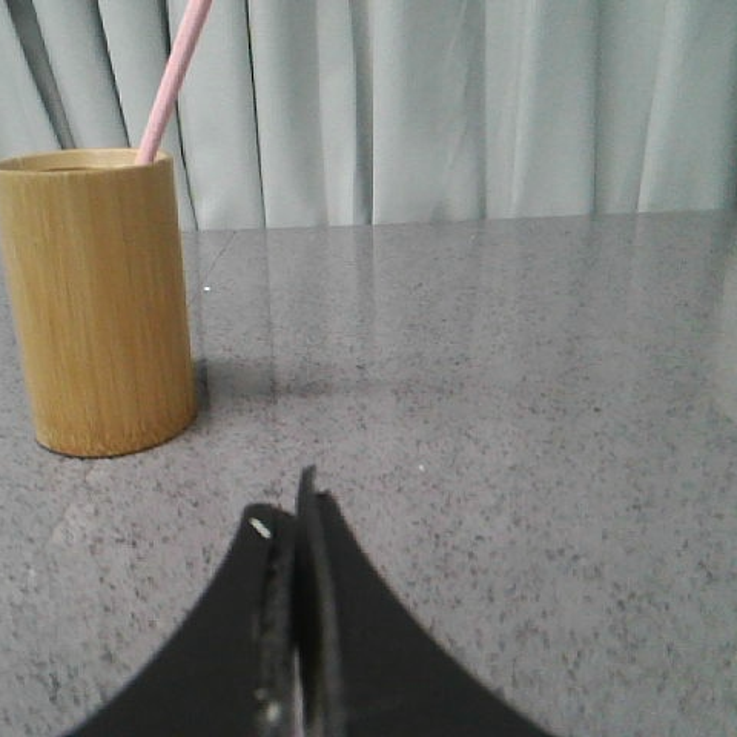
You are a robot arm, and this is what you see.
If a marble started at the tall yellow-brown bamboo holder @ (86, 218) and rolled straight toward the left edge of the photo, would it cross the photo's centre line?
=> no
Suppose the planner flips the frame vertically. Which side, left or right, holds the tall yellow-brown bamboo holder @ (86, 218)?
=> left
